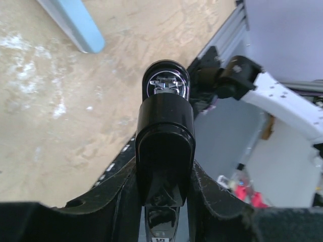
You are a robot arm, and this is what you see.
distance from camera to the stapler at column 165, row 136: 9.3 centimetres
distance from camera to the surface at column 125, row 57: 39.6 centimetres
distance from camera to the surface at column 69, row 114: 34.6 centimetres
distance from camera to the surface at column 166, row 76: 15.0 centimetres
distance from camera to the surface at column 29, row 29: 28.7 centimetres
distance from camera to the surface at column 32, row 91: 30.4 centimetres
